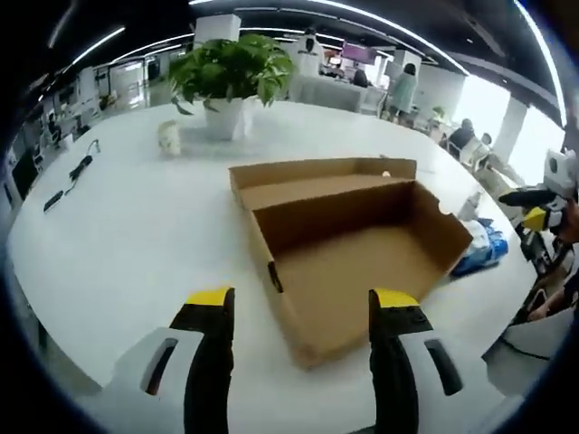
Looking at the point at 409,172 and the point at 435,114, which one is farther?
the point at 435,114

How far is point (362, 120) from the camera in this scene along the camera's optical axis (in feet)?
2.90

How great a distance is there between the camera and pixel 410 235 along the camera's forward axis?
0.31 m

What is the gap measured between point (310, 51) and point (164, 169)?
2.56 metres

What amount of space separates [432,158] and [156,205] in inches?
39.27

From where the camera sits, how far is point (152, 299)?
0.17 m

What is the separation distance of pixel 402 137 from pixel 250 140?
2.461ft

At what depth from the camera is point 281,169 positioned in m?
0.34

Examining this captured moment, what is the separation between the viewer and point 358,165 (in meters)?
0.42

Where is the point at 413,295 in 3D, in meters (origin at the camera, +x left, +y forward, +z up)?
(-0.171, 0.224, -0.126)

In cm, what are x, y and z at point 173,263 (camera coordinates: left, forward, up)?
(16.9, 21.3, -7.3)

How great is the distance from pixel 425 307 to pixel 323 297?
0.537 feet

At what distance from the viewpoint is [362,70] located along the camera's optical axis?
2453 mm

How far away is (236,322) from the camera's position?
179 mm

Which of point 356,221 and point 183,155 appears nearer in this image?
point 356,221

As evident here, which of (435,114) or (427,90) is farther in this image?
(427,90)

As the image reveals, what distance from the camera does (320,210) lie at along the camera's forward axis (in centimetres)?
23.4

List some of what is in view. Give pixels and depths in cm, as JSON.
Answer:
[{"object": "shoe box", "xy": [349, 240], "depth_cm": 28.6}, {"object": "white desk", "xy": [136, 226], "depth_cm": 23.8}, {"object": "potted plant", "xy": [226, 77], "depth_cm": 34.1}]
